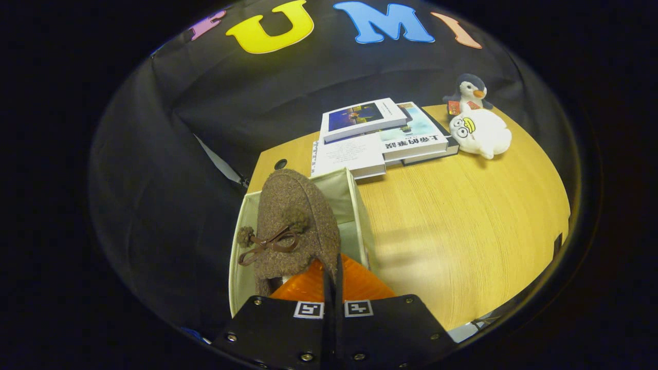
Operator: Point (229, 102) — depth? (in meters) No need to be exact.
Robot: 0.54m
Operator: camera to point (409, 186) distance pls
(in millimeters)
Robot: 361mm
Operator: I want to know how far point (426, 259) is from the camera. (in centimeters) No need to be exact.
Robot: 26cm
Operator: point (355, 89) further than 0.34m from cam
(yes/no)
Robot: Yes
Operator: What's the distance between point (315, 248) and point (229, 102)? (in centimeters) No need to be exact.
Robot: 79cm
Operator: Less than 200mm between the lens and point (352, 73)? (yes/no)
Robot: No
